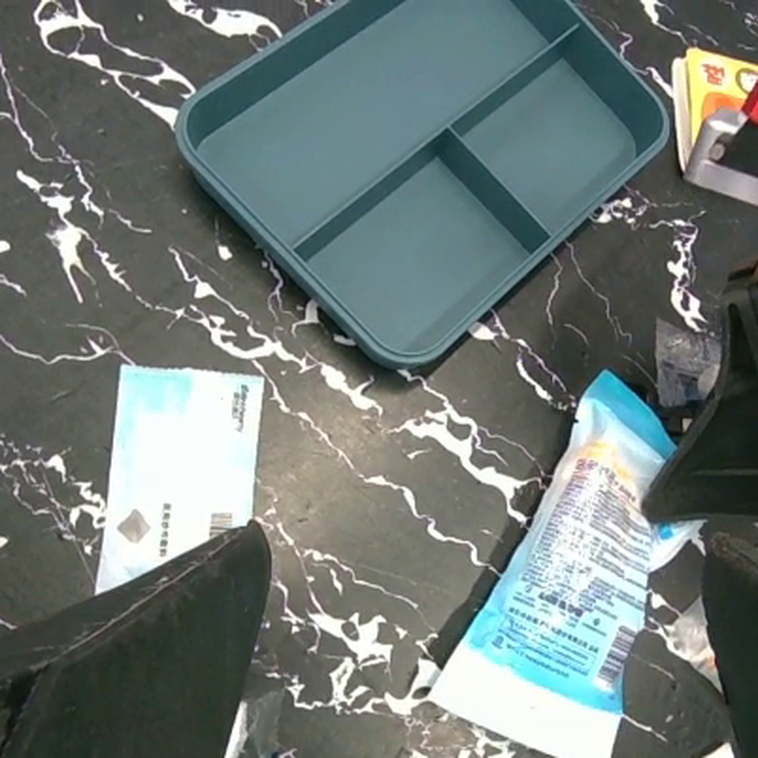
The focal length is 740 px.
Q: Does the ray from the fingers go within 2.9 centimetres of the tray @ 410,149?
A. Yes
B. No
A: B
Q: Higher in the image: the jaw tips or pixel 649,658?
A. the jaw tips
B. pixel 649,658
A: A
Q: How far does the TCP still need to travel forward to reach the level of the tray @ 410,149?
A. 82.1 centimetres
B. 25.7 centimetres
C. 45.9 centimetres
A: B
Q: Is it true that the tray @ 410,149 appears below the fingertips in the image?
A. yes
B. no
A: B
